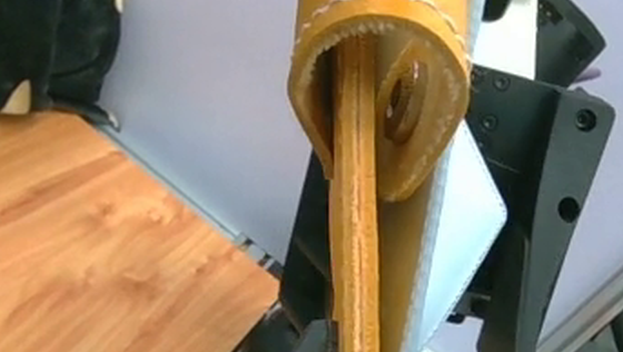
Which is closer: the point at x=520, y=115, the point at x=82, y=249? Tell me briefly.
Pretty sure it's the point at x=520, y=115.
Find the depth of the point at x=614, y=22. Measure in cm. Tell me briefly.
It's about 79.5 cm away.
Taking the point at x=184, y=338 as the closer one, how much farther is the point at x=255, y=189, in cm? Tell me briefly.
Depth difference is 22.5 cm.
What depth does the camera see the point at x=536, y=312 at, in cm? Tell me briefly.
The camera is 23.8 cm from the point at x=536, y=312.
